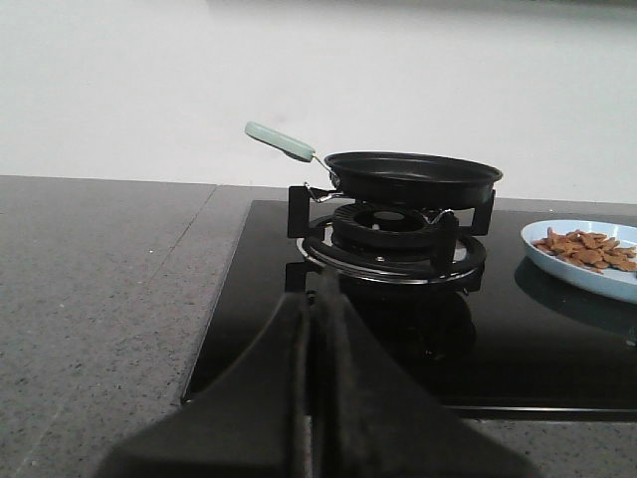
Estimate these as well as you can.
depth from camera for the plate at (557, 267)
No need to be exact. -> 16 in
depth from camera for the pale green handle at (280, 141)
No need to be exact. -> 17 in
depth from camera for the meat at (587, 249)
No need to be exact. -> 19 in
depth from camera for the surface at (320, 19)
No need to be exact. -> 26 in
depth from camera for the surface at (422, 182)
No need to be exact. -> 15 in
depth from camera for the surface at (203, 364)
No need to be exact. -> 11 in
